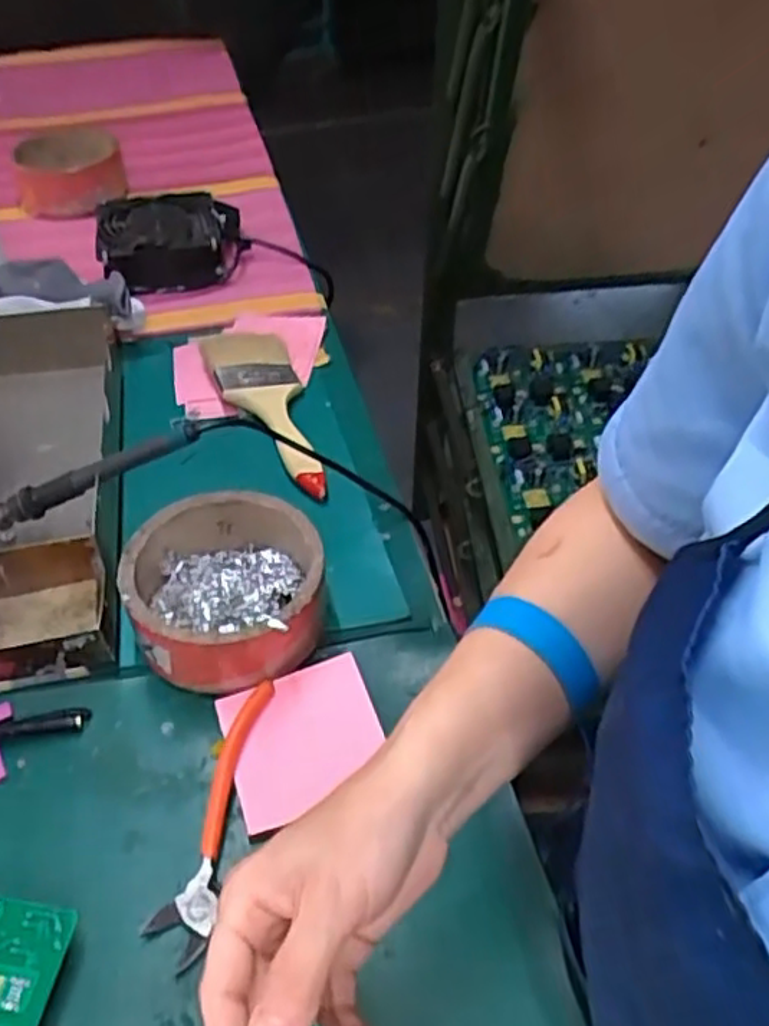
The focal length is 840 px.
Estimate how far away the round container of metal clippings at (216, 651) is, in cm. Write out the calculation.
Opposite edges: (116, 584), (325, 584)
Physical span ~ 13.0 cm
Span in the image = 325 - 116 = 209 px
Distance = focal length * physical span / span in the image = 840 * 13.0 / 209 = 52.2 cm
